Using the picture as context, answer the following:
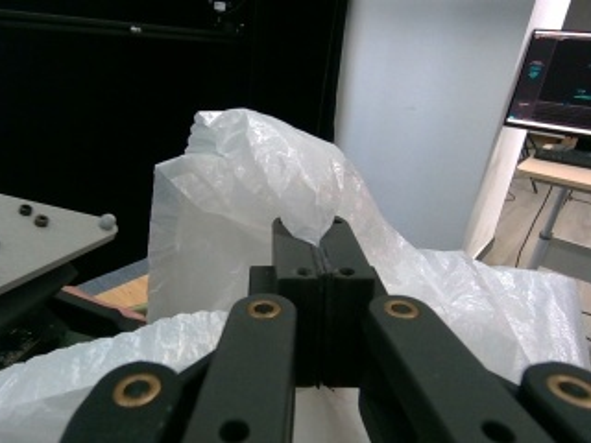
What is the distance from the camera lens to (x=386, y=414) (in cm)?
6.9

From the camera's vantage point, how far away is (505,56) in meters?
1.54

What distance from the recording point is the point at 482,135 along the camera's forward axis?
5.483 feet

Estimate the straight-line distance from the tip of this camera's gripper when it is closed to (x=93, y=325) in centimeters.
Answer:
12.7

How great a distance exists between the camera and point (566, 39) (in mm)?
1508

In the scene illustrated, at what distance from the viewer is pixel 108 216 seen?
154mm

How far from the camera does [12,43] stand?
1.01 metres

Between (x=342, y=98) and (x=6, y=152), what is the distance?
1399 mm

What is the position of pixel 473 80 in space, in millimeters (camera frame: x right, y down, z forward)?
(701, -558, 1621)

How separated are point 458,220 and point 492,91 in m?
0.55

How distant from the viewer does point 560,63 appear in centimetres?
153.6

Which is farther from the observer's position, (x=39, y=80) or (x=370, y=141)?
(x=370, y=141)

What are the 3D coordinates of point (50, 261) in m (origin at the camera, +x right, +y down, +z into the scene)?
(-0.078, 0.013, 0.123)

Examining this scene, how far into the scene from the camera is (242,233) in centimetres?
13.9

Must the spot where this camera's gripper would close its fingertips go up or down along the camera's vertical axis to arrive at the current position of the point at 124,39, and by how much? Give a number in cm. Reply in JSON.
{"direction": "up", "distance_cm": 58.5}

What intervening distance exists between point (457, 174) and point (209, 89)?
109.6 centimetres

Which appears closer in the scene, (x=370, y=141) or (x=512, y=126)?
(x=512, y=126)

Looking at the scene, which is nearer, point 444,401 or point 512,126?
point 444,401

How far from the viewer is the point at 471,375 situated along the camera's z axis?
55mm

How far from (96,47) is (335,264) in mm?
1361

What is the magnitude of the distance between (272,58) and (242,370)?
5.645ft

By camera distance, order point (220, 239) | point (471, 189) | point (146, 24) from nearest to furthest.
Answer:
point (220, 239), point (146, 24), point (471, 189)

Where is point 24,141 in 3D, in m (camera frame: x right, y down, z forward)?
(-0.787, -0.234, 1.113)

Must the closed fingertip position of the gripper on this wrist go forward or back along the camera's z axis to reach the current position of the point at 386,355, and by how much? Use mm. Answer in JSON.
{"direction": "back", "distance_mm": 49}

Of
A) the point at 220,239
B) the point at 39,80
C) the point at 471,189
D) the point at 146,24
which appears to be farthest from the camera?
the point at 471,189

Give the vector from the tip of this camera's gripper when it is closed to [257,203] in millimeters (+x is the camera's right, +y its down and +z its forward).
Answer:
(-15, -14, 22)
